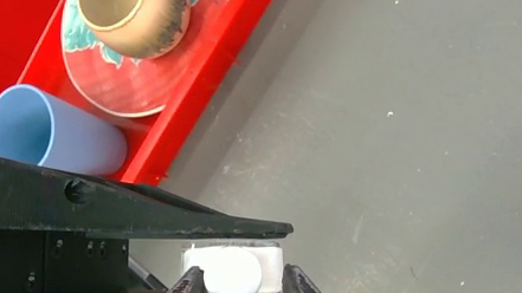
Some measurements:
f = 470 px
Q: The blue cup near (34, 129) — how far ahead of the fingertips along the approach axis (millimetres)? Reply in plain English.
A: Around 289 mm to go.
Q: By how much, and which way, is the blue cup near (34, 129) off to the side of the gripper (millimetres)? Reply in plain English.
A: 223 mm to the left to line up with the blue cup near (34, 129).
Q: how much left or right till im lined up with the brown cup near (150, 20)
Use millimetres. Reply in plain English.
A: For the brown cup near (150, 20): 94 mm to the left.
Q: How far is it, along the gripper's heading, from the fingertips to the brown cup near (150, 20) (millimetres)? Reply in plain English.
A: Around 333 mm forward.
